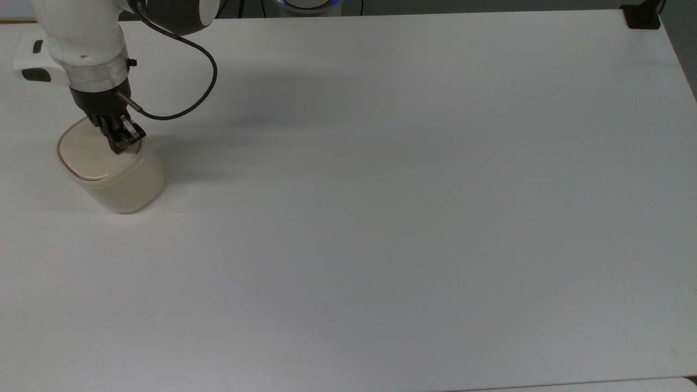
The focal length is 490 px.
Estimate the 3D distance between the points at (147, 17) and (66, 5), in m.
0.108
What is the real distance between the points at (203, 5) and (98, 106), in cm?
20.7
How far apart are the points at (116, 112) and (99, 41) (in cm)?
13.4
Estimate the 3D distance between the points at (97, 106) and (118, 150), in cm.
14.4
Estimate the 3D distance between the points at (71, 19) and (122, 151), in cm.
29.1
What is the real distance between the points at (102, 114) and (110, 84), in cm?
6.5
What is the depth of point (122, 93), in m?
0.661
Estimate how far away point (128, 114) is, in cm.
69.3
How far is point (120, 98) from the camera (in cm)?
65.9
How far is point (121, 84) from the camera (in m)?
0.649
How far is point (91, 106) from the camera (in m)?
0.649
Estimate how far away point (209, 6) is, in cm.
59.1
